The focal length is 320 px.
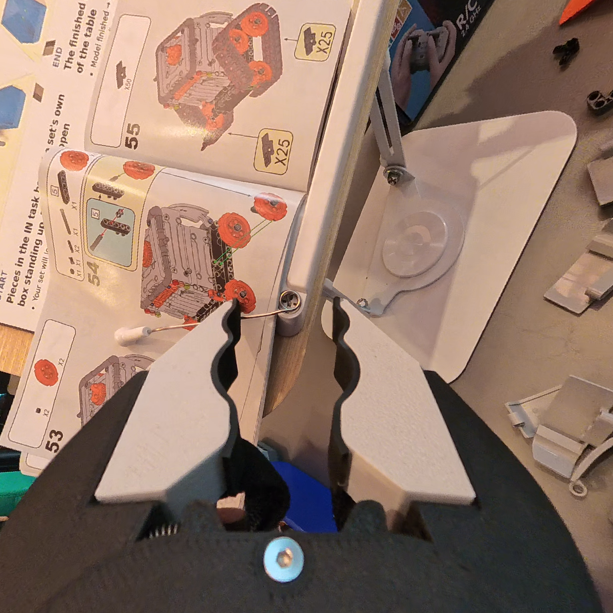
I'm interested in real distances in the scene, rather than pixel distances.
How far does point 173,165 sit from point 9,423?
0.166m

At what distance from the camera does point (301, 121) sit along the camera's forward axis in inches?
6.36

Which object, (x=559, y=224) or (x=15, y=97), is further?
(x=559, y=224)

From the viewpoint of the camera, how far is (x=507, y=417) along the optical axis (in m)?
0.231

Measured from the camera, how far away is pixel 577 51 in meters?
0.268

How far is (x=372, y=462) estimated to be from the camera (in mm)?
65

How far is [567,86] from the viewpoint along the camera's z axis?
10.49 inches

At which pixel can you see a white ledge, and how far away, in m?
[322, 209], 0.152 m

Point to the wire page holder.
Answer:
[193, 326]

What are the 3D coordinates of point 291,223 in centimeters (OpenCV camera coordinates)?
(-0.8, -3.6, 14.9)

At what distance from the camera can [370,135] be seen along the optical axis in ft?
1.328

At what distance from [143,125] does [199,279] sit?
8.9cm

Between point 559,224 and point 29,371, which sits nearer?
point 29,371

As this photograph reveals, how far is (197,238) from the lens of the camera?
0.488ft

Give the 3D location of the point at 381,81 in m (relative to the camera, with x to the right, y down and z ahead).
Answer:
(0.049, -0.150, 0.237)

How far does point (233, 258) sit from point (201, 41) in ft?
0.384

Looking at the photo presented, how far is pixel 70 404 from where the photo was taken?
16.3 cm

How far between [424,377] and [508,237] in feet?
0.722

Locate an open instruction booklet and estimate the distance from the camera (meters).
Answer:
(193,118), 0.169 meters
